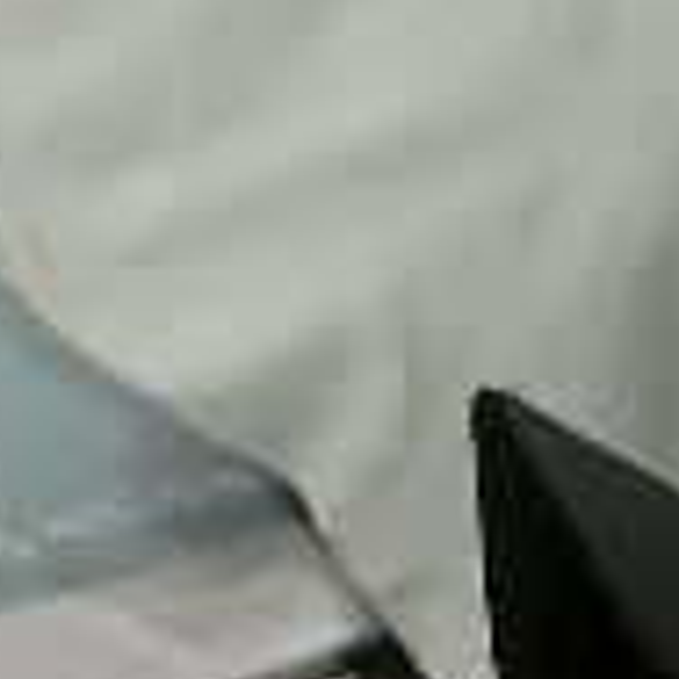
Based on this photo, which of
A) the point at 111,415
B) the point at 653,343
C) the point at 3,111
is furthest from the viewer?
the point at 653,343

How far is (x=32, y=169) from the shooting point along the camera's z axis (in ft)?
0.879

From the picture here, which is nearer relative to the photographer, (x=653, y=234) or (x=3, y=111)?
(x=3, y=111)

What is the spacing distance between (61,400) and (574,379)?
0.400 ft

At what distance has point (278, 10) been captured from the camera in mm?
275

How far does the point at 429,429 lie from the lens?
36.5cm

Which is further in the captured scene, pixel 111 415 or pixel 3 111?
pixel 111 415

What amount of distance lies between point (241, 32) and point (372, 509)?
0.131 metres

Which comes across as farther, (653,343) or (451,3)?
(653,343)

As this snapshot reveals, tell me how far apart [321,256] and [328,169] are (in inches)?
0.76

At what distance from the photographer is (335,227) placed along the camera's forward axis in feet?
1.027

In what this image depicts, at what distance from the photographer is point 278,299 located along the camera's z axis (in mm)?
316

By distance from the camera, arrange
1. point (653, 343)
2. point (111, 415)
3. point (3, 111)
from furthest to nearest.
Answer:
point (653, 343), point (111, 415), point (3, 111)

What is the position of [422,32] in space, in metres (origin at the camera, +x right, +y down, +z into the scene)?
(0.014, -0.052, 0.295)

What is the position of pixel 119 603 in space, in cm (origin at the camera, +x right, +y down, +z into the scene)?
(-4.4, 5.2, 34.6)

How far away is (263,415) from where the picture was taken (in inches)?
13.16

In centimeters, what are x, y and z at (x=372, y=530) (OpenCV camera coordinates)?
(0.7, 4.1, 37.6)

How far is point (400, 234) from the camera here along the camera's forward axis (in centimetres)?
32.4

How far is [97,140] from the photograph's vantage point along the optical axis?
27.1cm

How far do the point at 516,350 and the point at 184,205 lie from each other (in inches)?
3.92

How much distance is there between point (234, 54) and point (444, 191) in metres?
0.062

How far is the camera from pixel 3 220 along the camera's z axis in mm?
271

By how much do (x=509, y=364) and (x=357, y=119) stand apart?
8.5cm
